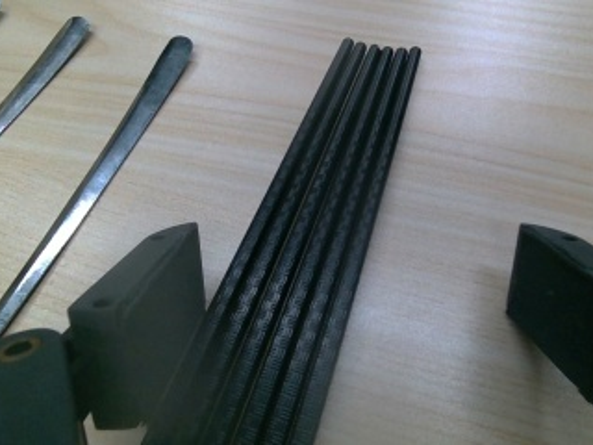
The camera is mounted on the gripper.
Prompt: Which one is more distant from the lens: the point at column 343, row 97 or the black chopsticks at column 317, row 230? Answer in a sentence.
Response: Depth comparison of the point at column 343, row 97 and the black chopsticks at column 317, row 230: the farther is the point at column 343, row 97.

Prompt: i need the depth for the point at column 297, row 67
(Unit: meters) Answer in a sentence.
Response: The camera sees the point at column 297, row 67 at a depth of 0.146 meters.

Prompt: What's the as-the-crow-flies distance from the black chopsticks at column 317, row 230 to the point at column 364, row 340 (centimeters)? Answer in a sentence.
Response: The direct distance between the black chopsticks at column 317, row 230 and the point at column 364, row 340 works out to 3.2 centimeters.

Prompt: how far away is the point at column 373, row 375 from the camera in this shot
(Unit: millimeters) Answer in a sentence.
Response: The point at column 373, row 375 has a depth from the camera of 94 millimeters.

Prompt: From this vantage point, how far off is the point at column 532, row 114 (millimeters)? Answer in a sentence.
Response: The z-distance from the camera to the point at column 532, row 114 is 130 millimeters.

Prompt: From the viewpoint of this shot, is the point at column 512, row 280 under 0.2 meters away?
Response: Yes.

